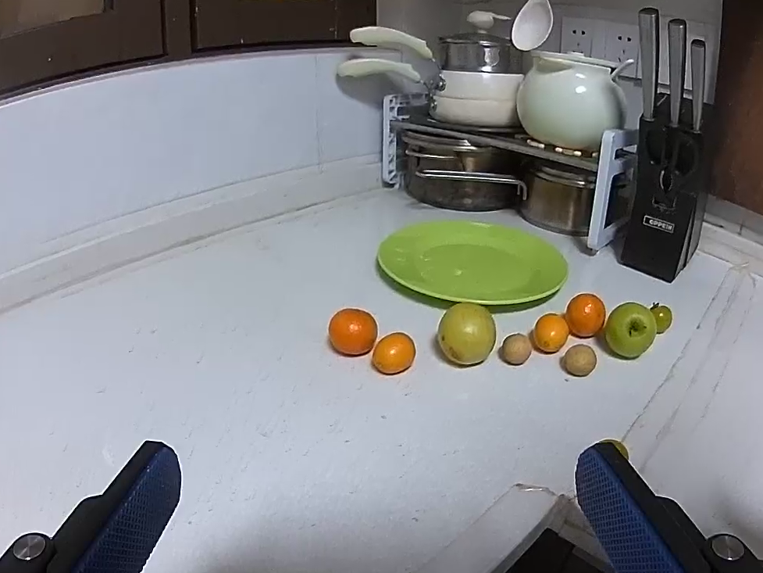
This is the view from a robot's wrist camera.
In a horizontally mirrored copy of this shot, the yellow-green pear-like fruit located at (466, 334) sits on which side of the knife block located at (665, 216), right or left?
Right.

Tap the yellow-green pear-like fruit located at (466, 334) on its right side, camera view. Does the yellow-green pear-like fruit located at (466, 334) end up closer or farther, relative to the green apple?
Farther.

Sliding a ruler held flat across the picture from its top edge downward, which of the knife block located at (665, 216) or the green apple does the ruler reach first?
The knife block.

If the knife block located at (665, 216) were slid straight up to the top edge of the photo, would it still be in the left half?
No.

